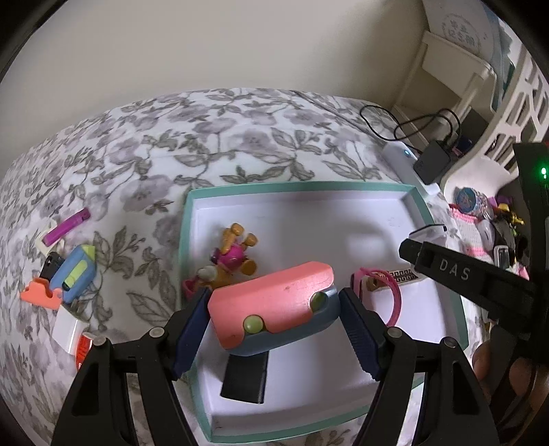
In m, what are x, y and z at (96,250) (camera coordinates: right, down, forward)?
(-0.210, 0.017, 0.184)

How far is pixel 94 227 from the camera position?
0.196 metres

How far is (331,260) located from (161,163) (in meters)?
0.252

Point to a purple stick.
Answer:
(67, 226)

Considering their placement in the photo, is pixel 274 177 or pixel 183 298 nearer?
pixel 183 298

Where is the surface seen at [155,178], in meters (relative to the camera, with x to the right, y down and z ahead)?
(-0.155, -0.075, 0.237)

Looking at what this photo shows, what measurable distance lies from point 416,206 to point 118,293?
15.04 inches

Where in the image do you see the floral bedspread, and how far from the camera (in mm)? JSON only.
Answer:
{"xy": [223, 137], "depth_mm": 282}

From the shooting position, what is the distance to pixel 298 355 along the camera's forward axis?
16.4 centimetres

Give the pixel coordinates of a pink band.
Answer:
(391, 292)

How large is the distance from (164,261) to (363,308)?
185mm

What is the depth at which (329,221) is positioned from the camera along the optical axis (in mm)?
231

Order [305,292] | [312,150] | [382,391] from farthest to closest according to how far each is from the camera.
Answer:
[312,150], [305,292], [382,391]

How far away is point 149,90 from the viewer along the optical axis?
1.102 ft

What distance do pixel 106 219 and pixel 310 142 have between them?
0.305 metres

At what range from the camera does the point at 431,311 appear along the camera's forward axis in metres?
0.192

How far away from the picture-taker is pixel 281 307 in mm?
103

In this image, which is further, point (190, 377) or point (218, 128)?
point (218, 128)

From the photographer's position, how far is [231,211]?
0.731 ft

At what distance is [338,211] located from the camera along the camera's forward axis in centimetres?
23.9

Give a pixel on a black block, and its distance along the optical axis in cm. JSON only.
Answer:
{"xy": [245, 379], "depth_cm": 11.6}
